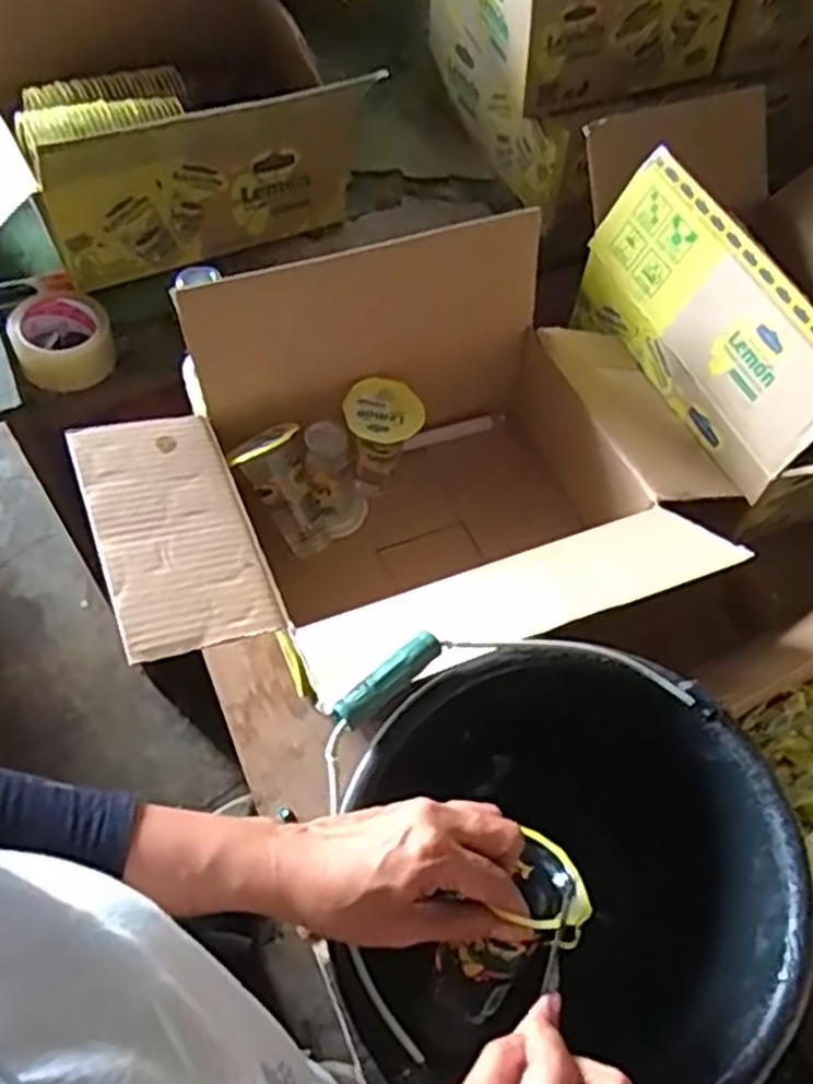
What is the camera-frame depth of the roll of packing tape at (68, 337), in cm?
87.1
